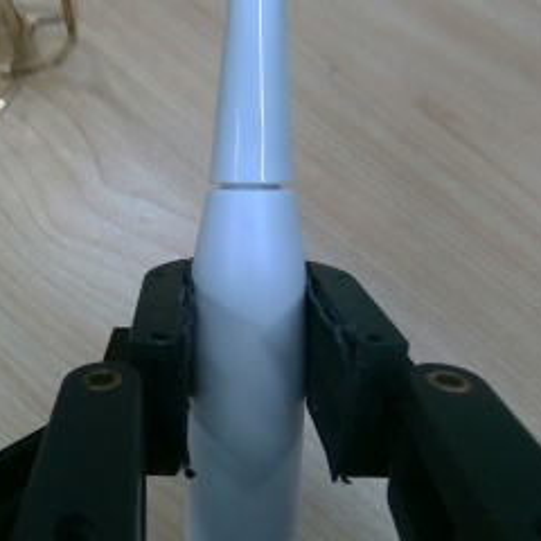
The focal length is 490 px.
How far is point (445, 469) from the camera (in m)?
0.057
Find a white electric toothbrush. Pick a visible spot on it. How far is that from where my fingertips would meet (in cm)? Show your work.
Where the fingertips would meet: pixel (240, 298), depth: about 11.2 cm
White electric toothbrush: pixel (246, 260), depth: about 8.8 cm
Ahead = object depth - fingertip depth = 8.8 - 11.2 = -2.4 cm
Right of the fingertips: about -0.1 cm
Down from the fingertips: about -0.8 cm
Straight-line distance = sqrt(ahead^2 + right^2 + down^2) = sqrt((-2.4)^2 + (-0.1)^2 + (-0.8)^2) = 2.5 cm
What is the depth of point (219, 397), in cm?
9.1
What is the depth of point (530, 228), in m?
0.179
